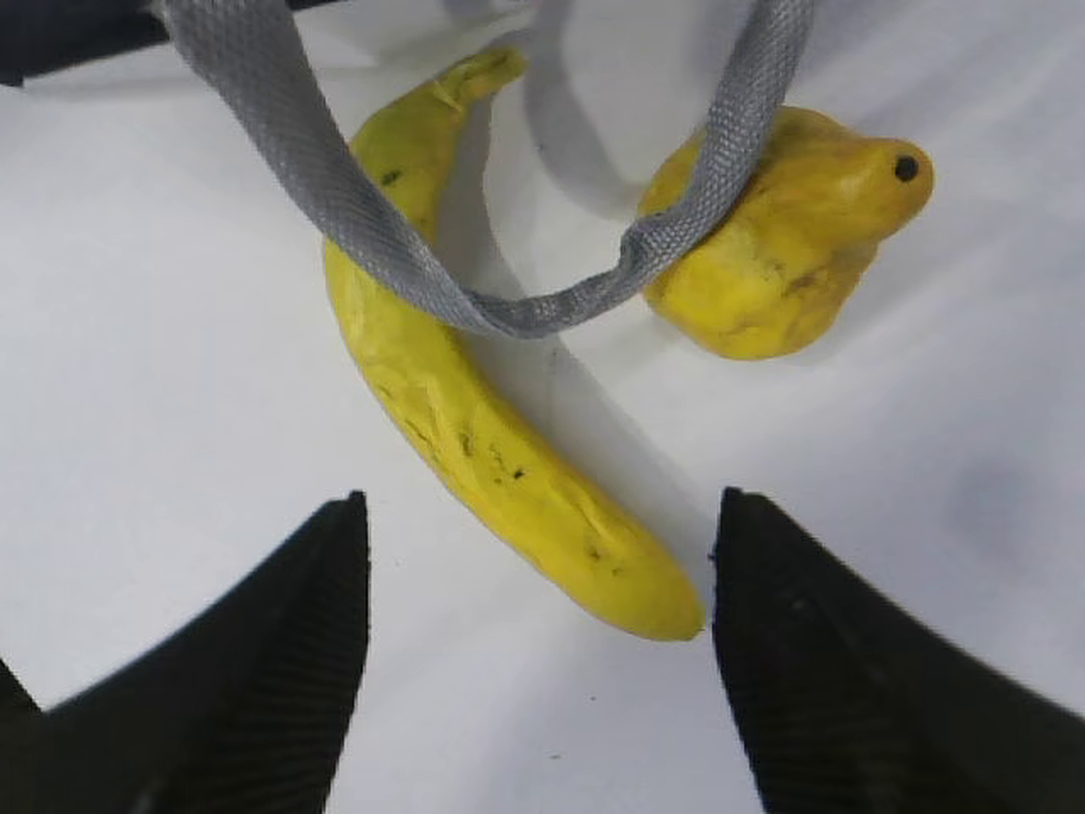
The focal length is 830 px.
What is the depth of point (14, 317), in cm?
27.9
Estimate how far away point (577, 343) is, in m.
0.28
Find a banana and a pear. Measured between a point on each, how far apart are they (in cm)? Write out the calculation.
Banana: at (485, 423), depth ~ 23.7 cm
Pear: at (778, 245), depth ~ 21.9 cm
Gap in the image plane ~ 9.2 cm
Depth gap = 23.7 - 21.9 = 1.8 cm
Distance = sqrt(gap in the image plane**2 + depth gap**2) = sqrt(9.2**2 + 1.8**2) = 9.4 cm
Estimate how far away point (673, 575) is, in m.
0.25
